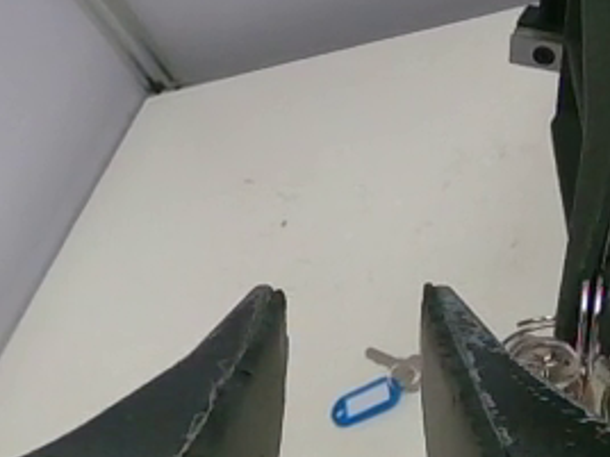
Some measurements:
| more remote of the surface at (590, 135) and the surface at (442, 87) | the surface at (442, 87) |
| distance from camera to the surface at (422, 160) | 69 centimeters |
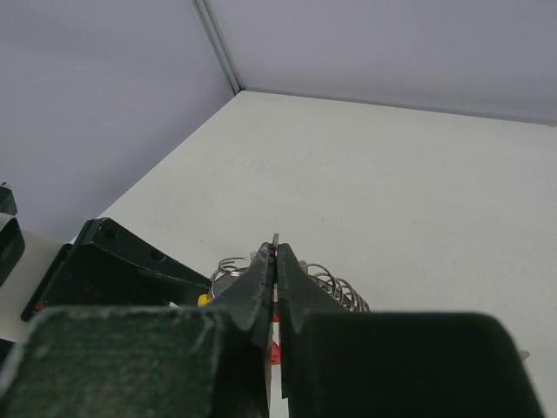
| more remote of the surface at (32, 273) and the surface at (491, 104) | the surface at (491, 104) |
| distance from camera to the surface at (126, 70) | 74 centimeters |
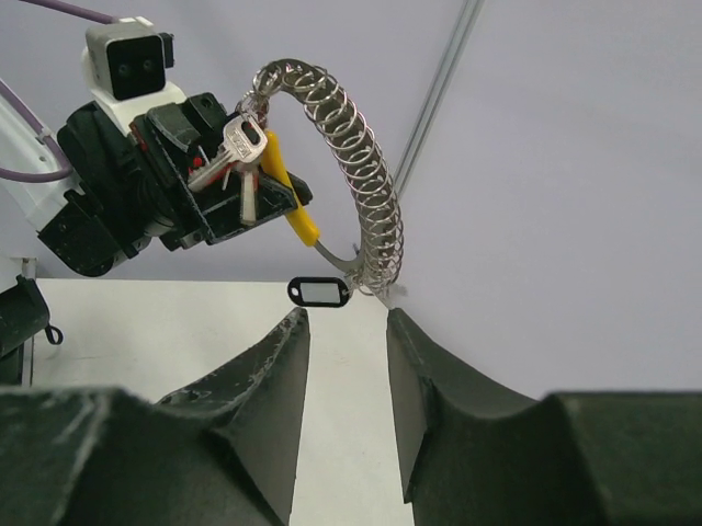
| more remote of the surface at (27, 202) and the surface at (20, 26) | the surface at (20, 26) |
| distance from camera to the surface at (429, 39) | 91 centimeters |
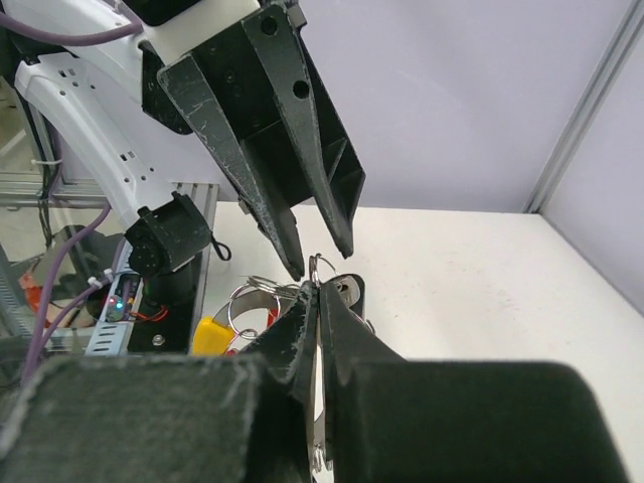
| more remote of the surface at (315, 333) and the surface at (77, 266) | the surface at (77, 266) |
| distance from camera to the surface at (28, 96) | 41 centimeters |
